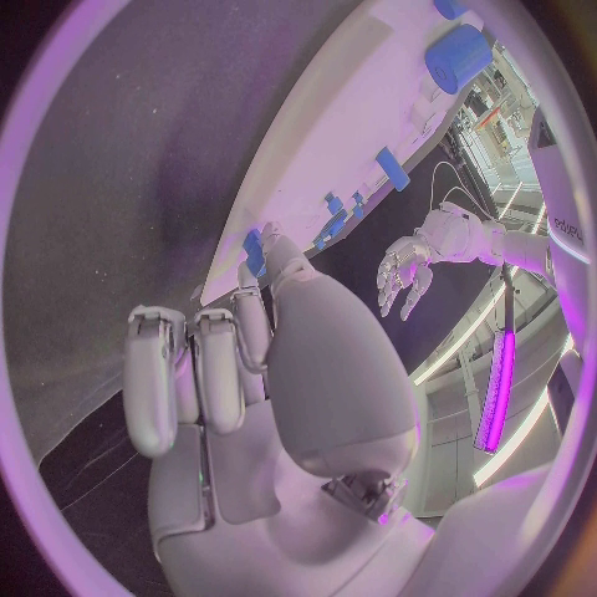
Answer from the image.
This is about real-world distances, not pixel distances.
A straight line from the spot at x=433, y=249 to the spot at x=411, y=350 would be 124.2 centimetres long.
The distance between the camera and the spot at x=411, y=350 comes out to 120.6 centimetres.
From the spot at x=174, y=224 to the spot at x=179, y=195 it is 1.6 centimetres.
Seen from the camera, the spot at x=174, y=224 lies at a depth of 7.3 centimetres.
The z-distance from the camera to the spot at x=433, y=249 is 28.7 centimetres.
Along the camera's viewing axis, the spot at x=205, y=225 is 9.3 centimetres out.
